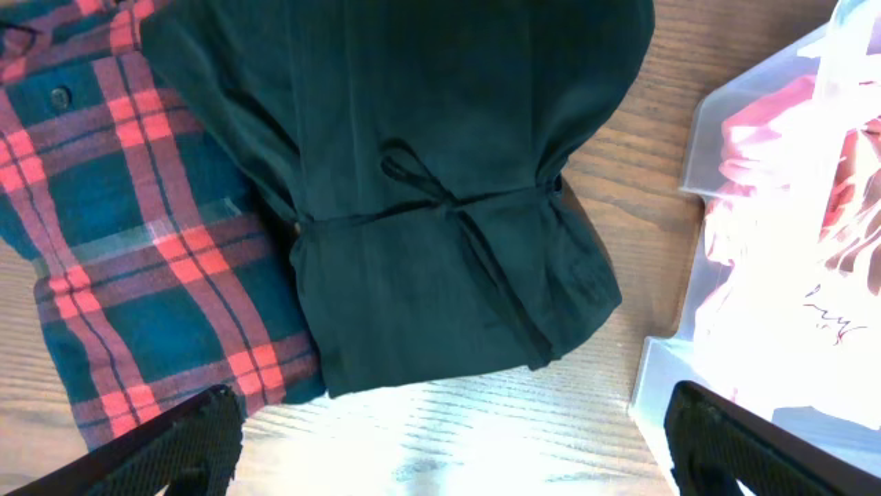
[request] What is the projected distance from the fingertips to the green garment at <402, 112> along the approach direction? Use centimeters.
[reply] approx. 18.4 cm
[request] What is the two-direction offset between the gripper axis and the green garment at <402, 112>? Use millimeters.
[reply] left 22 mm / up 31 mm
